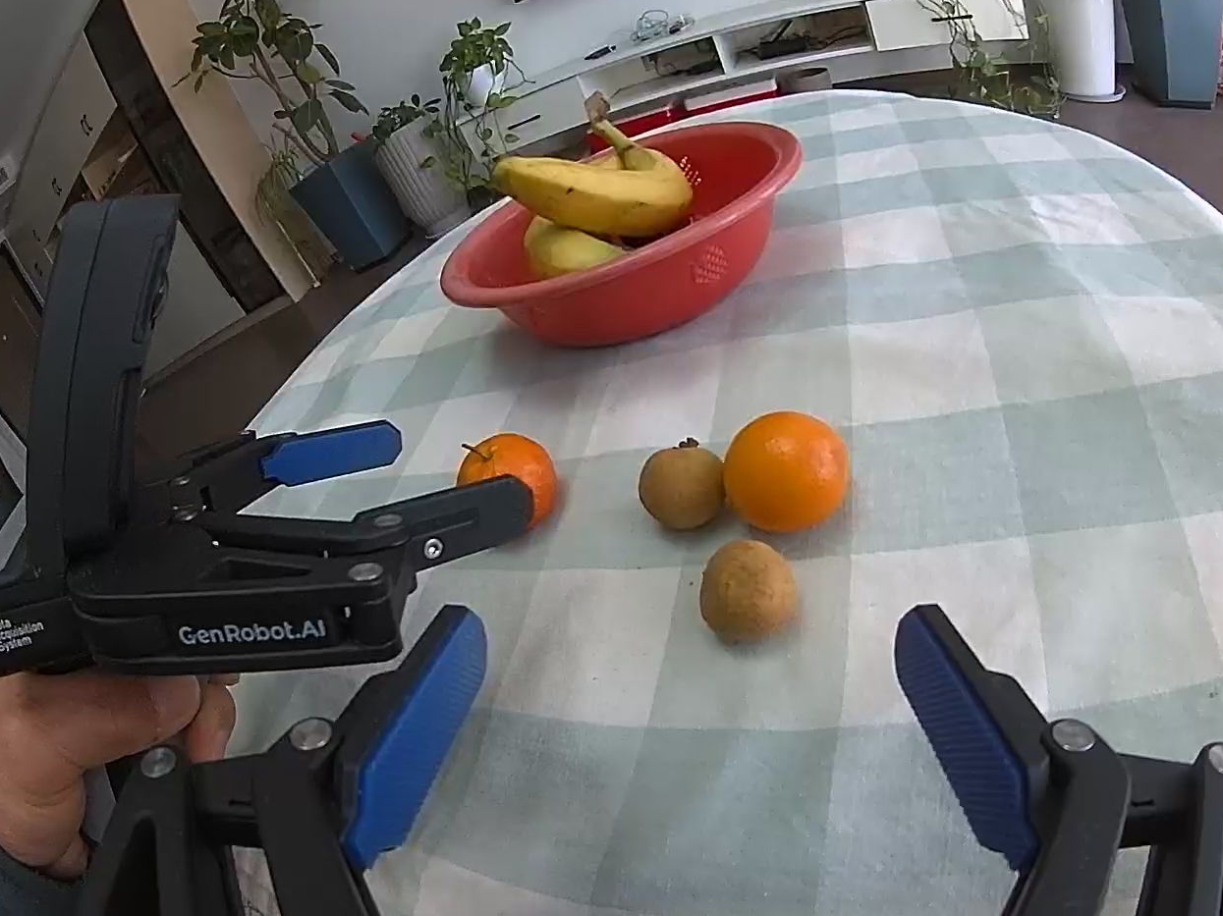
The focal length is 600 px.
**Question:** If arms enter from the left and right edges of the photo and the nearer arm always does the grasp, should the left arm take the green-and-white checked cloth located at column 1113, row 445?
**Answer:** no

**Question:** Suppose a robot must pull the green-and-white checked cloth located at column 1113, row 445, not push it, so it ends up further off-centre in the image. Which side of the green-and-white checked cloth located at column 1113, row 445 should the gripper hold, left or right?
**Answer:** right

